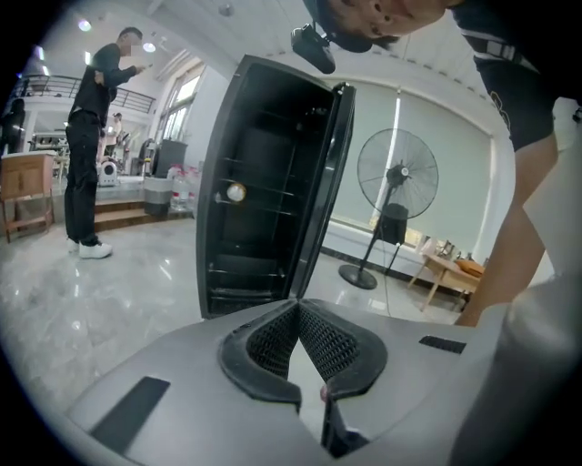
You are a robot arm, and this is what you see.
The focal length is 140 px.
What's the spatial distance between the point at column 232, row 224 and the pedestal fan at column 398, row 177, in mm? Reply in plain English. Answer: Straight line: 1335 mm.
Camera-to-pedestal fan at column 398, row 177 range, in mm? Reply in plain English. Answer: Roughly 982 mm from the viewpoint.
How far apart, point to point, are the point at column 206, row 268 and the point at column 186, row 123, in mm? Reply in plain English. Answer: Straight line: 3221 mm.
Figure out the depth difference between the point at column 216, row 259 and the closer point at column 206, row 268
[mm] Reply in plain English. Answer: Something like 138 mm.
